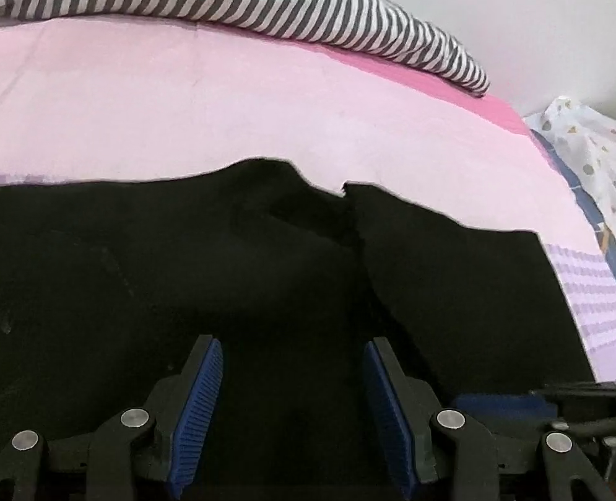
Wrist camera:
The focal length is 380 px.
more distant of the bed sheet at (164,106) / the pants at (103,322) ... the bed sheet
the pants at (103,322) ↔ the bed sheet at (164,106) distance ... 18.3 centimetres
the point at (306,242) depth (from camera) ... 19.9 centimetres
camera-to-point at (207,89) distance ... 28.7 centimetres
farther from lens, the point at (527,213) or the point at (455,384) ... the point at (527,213)
